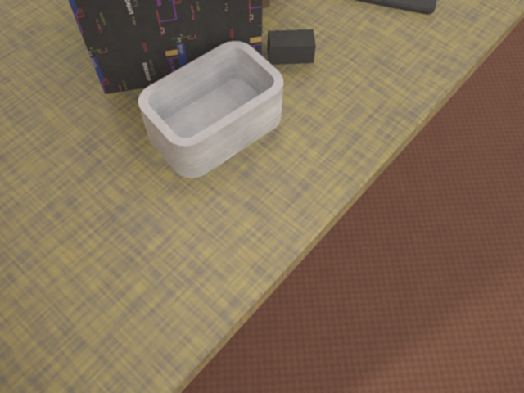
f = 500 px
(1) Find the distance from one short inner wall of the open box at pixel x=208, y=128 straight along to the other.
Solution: 11.3 centimeters
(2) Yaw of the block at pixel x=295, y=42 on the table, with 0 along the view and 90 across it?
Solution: 86°
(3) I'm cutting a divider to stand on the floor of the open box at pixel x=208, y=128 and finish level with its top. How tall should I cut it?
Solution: 4.5 centimeters
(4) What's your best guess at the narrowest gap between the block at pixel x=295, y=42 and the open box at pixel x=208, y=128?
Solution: 3.3 centimeters
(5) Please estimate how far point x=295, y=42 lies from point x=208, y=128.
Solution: 16.4 centimeters
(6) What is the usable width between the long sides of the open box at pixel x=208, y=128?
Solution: 6.6 centimeters
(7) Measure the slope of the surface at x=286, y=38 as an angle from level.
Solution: 0°
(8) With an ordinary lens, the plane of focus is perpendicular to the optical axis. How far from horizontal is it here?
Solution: 30°
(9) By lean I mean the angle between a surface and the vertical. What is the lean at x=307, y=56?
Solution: 0°
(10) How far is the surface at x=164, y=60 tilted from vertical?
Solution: 0°
